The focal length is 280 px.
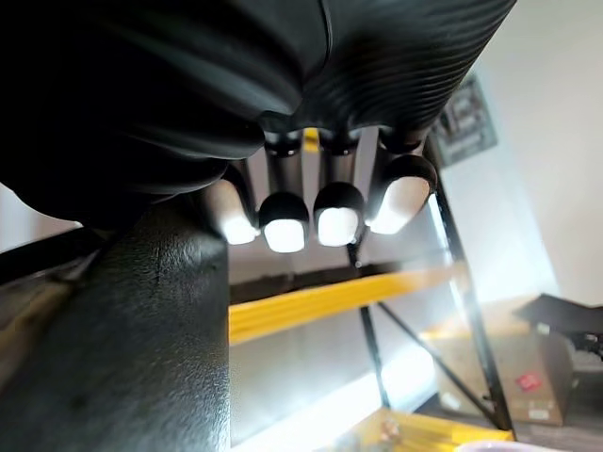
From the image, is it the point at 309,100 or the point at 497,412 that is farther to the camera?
the point at 497,412

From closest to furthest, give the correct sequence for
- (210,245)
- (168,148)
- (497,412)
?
(168,148) < (210,245) < (497,412)

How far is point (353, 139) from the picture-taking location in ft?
0.329

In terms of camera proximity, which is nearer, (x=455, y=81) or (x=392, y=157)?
(x=455, y=81)

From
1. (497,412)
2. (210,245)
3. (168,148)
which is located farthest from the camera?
(497,412)

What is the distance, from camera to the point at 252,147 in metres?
0.076

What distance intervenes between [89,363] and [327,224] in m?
0.084

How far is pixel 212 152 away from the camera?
0.066 meters

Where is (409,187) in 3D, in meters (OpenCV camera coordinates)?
(0.038, -0.017, 0.096)

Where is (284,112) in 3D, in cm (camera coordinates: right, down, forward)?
(-0.3, -3.2, 7.3)

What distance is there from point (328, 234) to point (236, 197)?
39mm

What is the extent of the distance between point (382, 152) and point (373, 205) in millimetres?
20

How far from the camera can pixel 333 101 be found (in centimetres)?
8.0

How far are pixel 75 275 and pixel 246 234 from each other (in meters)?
0.053

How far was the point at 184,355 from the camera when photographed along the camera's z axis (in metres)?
0.082

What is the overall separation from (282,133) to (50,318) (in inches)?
3.35

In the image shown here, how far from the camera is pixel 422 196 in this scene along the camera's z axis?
0.323 ft

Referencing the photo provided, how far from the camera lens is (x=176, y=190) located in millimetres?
73

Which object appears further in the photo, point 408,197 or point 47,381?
point 408,197

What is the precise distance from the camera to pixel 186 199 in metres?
0.093

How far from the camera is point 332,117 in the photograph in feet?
0.284

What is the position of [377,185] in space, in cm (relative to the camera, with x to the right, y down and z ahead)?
(2.9, -2.0, 10.4)

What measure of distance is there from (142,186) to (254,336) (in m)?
0.480
